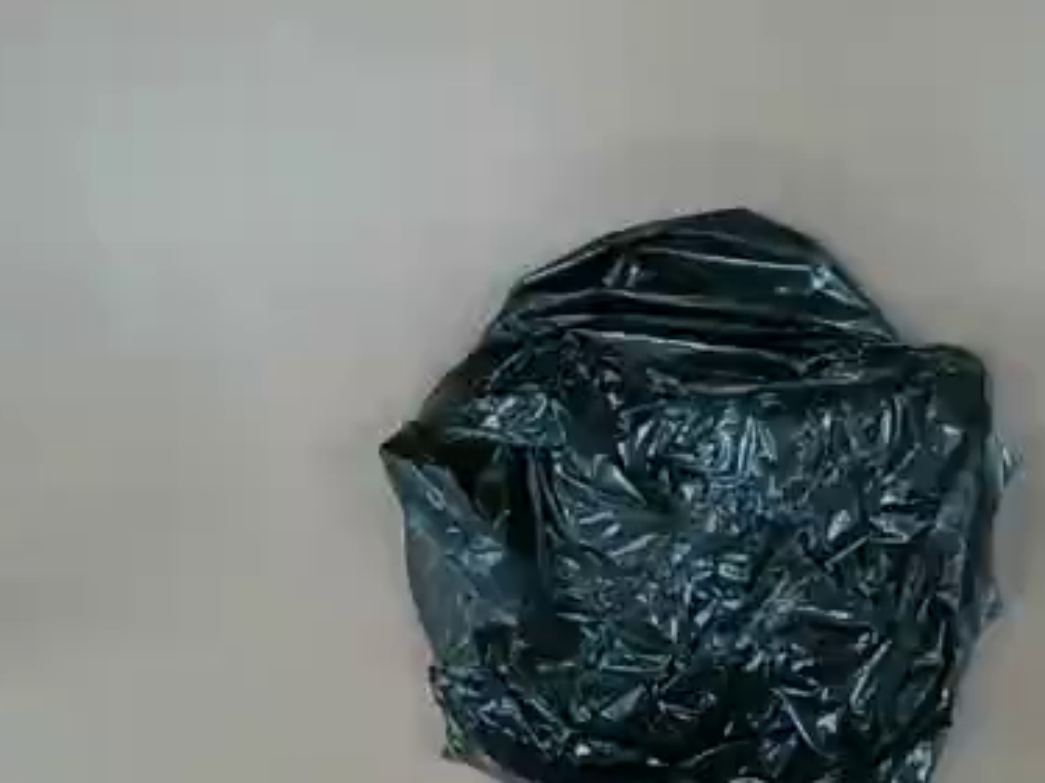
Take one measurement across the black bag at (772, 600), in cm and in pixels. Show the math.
Real size ≈ 33.0 cm
Edge pixels: (454, 369), (945, 726)
Size in the image = sqrt((945 - 454)^2 + (726 - 369)^2) = 607 px
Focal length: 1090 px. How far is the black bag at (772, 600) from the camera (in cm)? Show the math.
Distance = focal length * real size / size in the image = 1090 * 33.0 / 607 = 59.3 cm
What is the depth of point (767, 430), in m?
0.590
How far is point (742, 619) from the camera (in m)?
0.628
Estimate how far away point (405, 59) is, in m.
0.567
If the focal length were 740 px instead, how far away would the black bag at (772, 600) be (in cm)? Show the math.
Distance = focal length * real size / size in the image = 740 * 33.0 / 607 = 40.2 cm
